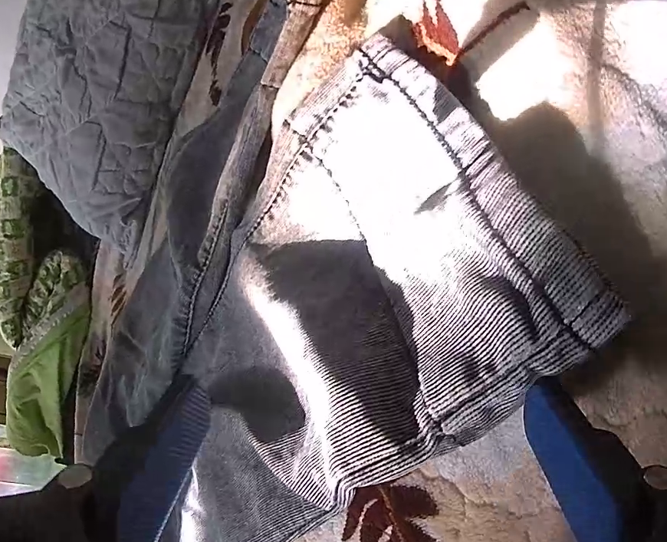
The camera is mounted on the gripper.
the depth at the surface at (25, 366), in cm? 71.6cm
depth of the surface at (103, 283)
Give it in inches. 29.4in
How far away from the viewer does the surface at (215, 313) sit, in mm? 297mm
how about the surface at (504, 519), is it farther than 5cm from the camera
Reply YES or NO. YES
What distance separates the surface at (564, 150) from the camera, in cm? 12.3cm
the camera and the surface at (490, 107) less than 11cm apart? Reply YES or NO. NO
